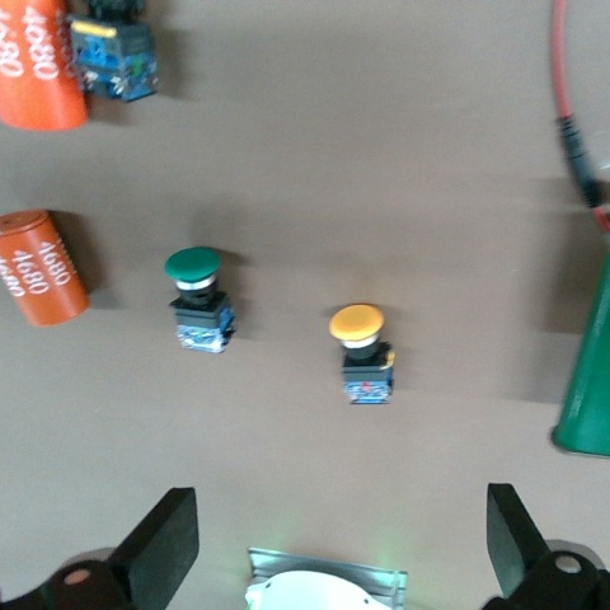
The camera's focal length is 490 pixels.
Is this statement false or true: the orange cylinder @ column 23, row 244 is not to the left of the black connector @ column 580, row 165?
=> False
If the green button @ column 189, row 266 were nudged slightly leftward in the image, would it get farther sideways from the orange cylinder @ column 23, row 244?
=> No
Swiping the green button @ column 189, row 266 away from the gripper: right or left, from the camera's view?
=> Left
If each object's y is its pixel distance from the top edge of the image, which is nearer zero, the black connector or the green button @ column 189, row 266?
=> The black connector
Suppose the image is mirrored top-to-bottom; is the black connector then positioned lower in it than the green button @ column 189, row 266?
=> Yes
